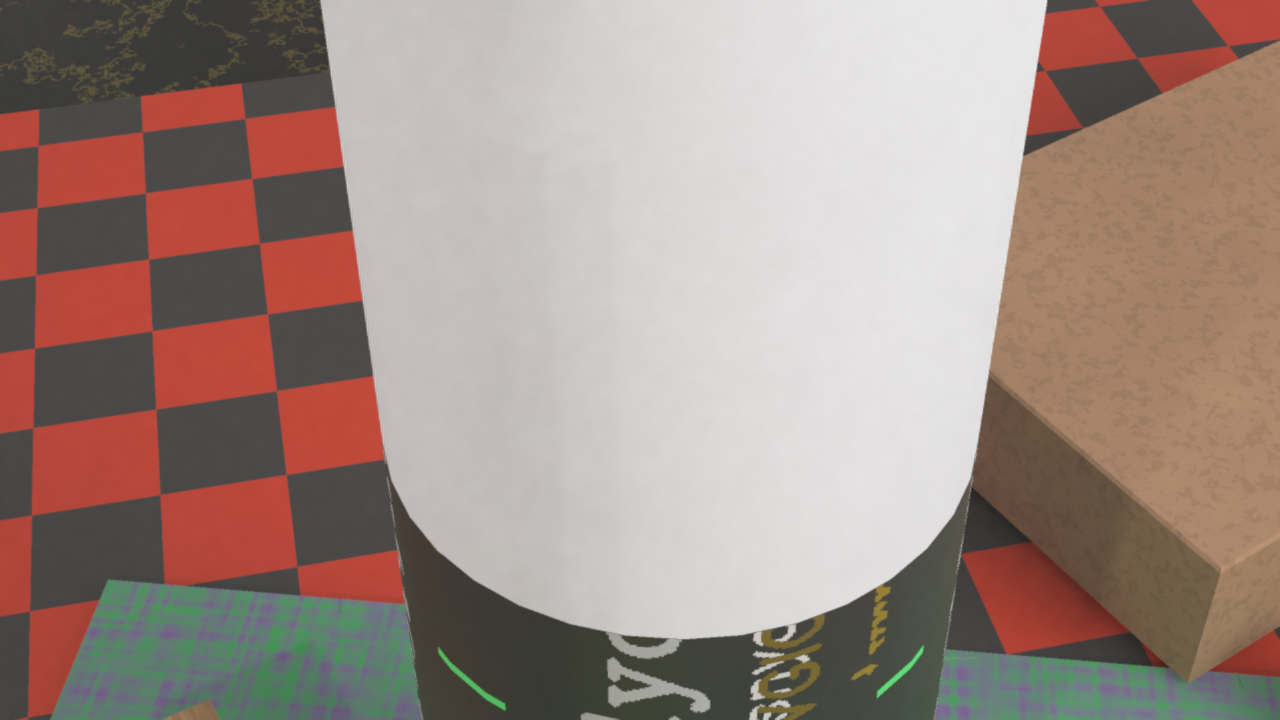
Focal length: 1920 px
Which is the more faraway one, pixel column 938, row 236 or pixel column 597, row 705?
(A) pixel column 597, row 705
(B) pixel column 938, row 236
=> A
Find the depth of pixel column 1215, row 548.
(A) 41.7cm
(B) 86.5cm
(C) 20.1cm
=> A
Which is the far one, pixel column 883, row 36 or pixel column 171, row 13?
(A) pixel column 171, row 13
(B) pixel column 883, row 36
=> A
